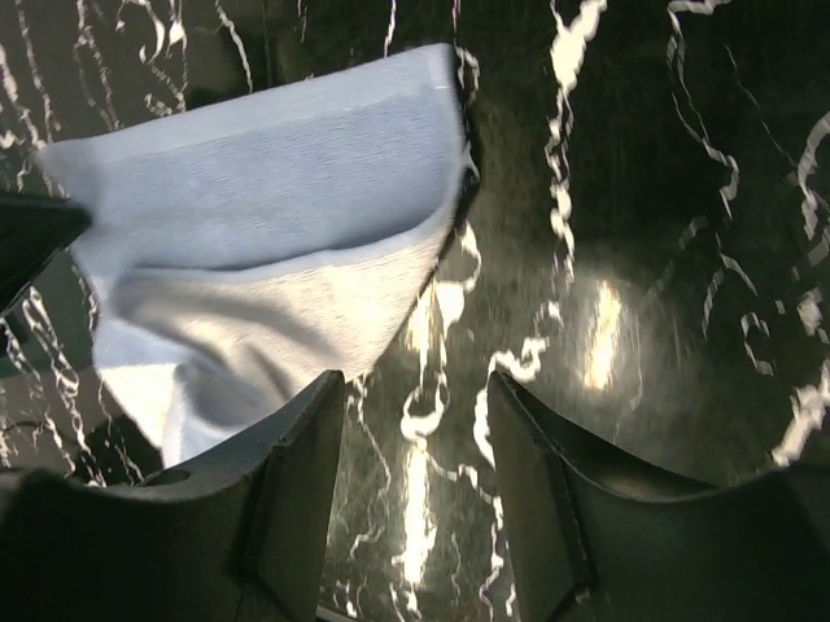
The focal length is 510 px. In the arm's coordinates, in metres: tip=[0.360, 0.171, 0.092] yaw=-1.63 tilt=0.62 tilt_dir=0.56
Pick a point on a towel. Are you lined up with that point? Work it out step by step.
Towel: pixel (260, 220)
Going straight down, the gripper lands at: (489, 295)
Gap right in the picture ≈ -0.113 m
Gap up in the picture ≈ 0.026 m
Picture right, in the arm's axes = (cos(yaw), sin(yaw)) = (cos(-1.63), sin(-1.63)) = (-0.059, -0.998)
Picture up, in the arm's axes = (-sin(yaw), cos(yaw)) = (0.998, -0.059)
Move = gap right * picture right + gap up * picture up = -0.113 * (-0.059, -0.998) + 0.026 * (0.998, -0.059) = (0.033, 0.111) m
Target = tip + move = (0.360, 0.171) + (0.033, 0.111) = (0.393, 0.282) m
Length of the move = sqrt(0.033^2 + 0.111^2) = 0.116 m
Lined up (within 0.02 m)? 0.116 >= 0.02, so no
